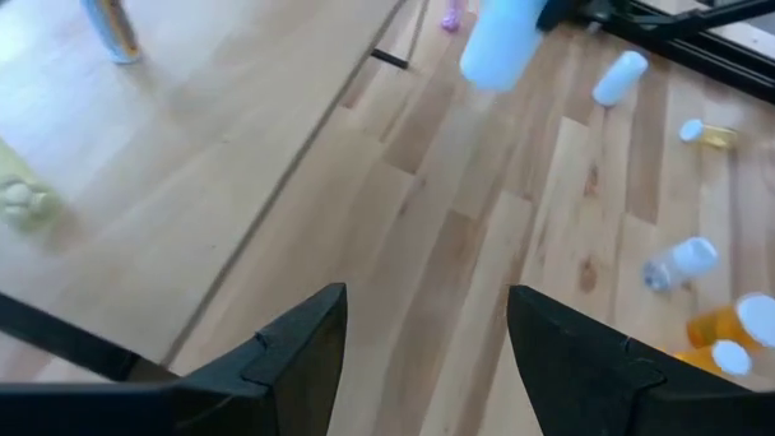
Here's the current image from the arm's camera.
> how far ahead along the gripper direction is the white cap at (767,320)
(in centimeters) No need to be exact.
20
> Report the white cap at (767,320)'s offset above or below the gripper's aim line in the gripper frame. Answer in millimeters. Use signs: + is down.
130
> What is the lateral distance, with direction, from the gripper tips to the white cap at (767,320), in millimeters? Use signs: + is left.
-297
